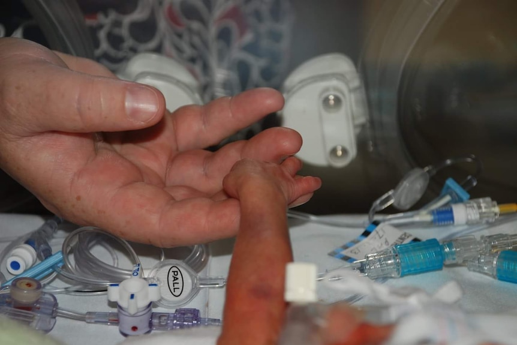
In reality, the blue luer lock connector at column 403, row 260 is 0.014 m wide.
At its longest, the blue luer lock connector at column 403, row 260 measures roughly 0.043 m.
